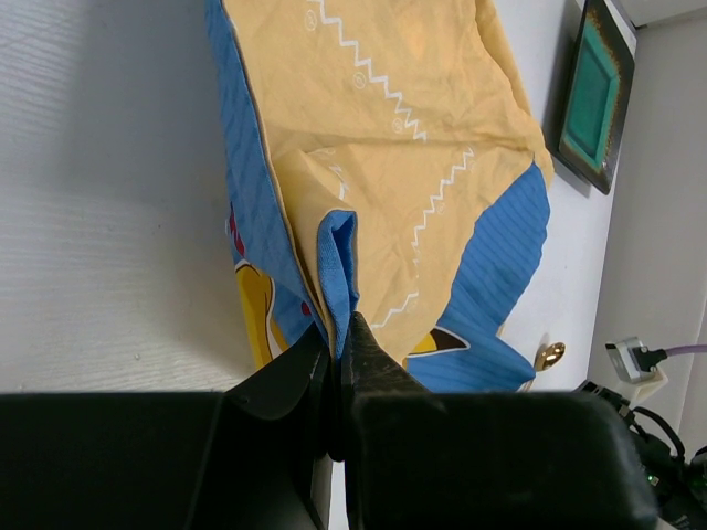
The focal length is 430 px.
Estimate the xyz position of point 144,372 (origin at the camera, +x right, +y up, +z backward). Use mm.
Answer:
(-111, -53, -225)

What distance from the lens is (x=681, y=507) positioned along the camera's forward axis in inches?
14.71

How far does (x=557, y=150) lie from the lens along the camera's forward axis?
1.732 feet

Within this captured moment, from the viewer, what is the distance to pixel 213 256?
24.3 cm

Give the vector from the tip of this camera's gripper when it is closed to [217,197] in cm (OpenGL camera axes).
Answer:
(-7.2, 5.7, -9.0)

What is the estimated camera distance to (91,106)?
0.19 metres

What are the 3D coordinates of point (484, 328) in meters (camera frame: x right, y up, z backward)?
(0.131, -0.059, -0.441)

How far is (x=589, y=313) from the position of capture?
0.74 metres

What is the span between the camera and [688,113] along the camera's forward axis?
0.72 metres

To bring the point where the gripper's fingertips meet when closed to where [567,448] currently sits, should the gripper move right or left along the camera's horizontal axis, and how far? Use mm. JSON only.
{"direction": "right", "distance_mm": 21}

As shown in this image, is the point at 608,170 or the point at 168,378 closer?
the point at 168,378

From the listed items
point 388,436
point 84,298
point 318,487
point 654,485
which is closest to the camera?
point 388,436

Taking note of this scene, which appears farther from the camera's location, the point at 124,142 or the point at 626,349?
the point at 626,349

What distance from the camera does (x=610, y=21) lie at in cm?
55.9

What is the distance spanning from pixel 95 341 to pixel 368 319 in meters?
0.16

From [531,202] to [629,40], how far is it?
45.8 centimetres

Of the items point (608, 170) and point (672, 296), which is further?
point (672, 296)

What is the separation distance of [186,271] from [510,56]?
0.35m

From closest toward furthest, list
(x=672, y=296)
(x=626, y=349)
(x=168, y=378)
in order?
1. (x=168, y=378)
2. (x=626, y=349)
3. (x=672, y=296)

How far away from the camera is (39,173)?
0.18 m

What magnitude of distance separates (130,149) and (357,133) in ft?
0.49

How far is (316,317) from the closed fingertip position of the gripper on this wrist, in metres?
0.03

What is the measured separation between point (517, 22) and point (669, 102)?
482 millimetres

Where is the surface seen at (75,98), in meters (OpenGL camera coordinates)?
(-0.123, 0.075, -0.187)

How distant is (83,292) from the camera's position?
7.86 inches

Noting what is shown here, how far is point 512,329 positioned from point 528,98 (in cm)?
26.9

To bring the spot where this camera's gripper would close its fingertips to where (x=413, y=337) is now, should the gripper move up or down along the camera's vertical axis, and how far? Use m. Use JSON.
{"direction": "down", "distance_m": 0.037}
